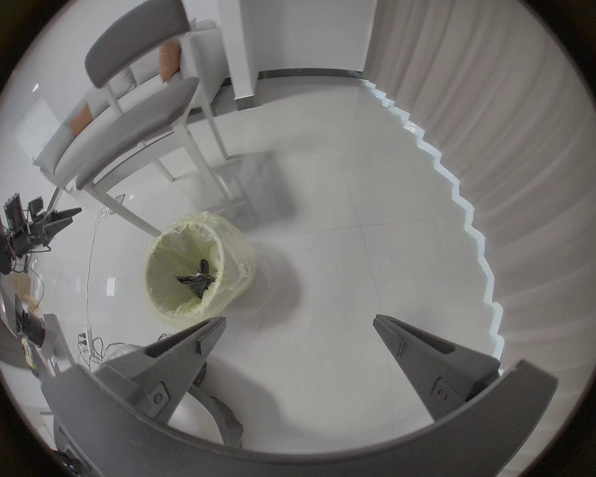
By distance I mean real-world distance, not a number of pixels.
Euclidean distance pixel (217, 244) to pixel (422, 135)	138.6 cm
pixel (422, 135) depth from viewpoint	83.8 cm
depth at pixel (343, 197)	65.2 cm
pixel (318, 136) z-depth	80.6 cm
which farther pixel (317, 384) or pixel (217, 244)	pixel (317, 384)
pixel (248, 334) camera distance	46.8 cm
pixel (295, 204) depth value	63.9 cm
